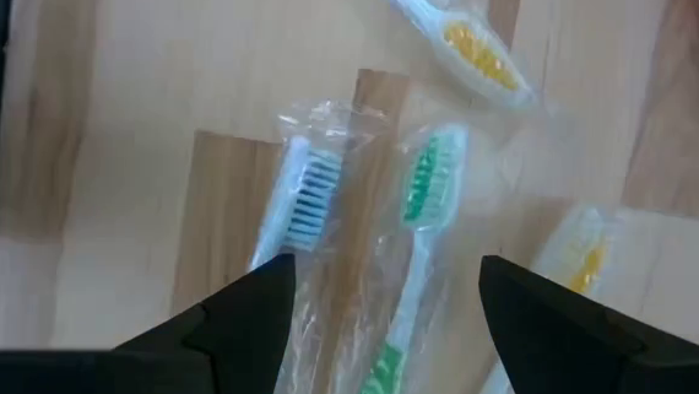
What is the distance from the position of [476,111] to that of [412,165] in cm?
2.5

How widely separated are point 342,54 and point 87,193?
0.270ft

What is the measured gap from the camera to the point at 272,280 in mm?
87

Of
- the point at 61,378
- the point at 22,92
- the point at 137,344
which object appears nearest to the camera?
the point at 61,378

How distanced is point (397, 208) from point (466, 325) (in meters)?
0.042

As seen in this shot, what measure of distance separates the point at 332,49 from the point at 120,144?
0.215 feet

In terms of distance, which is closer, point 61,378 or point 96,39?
point 61,378

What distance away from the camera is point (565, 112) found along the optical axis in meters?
0.118

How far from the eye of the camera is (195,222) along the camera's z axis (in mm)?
114

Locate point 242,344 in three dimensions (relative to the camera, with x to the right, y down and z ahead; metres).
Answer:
(-0.019, 0.026, 0.069)

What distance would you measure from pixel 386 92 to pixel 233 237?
0.061 m

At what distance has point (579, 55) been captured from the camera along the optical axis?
11.7cm

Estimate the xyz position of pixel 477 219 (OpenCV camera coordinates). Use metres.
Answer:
(0.038, 0.007, 0.118)

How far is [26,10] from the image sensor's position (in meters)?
0.109

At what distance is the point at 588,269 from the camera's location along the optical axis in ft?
0.396

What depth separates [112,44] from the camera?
0.110m

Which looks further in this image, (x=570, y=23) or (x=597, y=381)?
(x=570, y=23)

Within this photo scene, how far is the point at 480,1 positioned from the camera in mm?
115

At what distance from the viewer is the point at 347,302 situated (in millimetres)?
116

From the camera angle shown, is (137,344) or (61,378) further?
(137,344)

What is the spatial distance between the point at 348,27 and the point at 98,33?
0.228ft

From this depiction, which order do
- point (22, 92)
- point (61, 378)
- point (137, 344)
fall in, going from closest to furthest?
point (61, 378), point (137, 344), point (22, 92)

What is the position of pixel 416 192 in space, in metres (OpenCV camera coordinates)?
(0.020, -0.001, 0.116)
